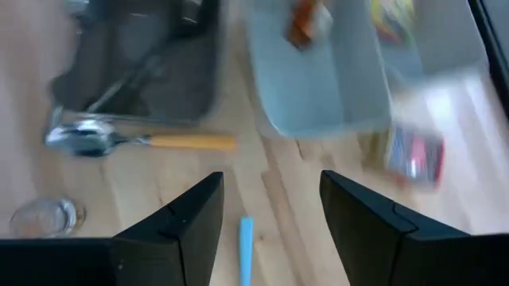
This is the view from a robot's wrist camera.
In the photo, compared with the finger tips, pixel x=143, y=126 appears higher.
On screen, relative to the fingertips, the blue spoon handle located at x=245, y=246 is lower.
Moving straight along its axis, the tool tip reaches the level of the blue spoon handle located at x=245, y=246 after 137 mm.
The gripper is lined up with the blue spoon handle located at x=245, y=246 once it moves 20 mm to the left and 159 mm down.
